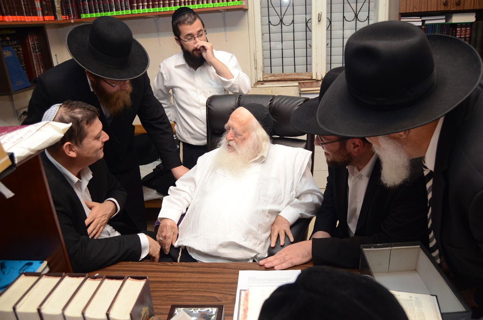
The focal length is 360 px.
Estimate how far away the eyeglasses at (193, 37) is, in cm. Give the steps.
Edges: (181, 40), (206, 32)
Actual span ≈ 14.3 cm
Apparent span = √((206 − 181)² + (40 − 32)²) = 26 px
Distance = focal length × actual span ÷ apparent span = 360 × 14.3 ÷ 26 = 198.0 cm
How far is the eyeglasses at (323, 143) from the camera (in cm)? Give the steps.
Edges: (315, 136), (349, 139)
Actual span ≈ 12.0 cm
Apparent span = √((349 − 315)² + (139 − 136)²) = 34 px
Distance = focal length × actual span ÷ apparent span = 360 × 12.0 ÷ 34 = 127.1 cm
